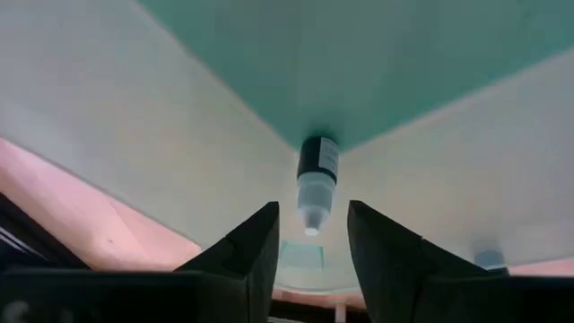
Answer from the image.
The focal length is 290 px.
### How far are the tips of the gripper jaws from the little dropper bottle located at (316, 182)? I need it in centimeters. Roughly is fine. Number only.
2

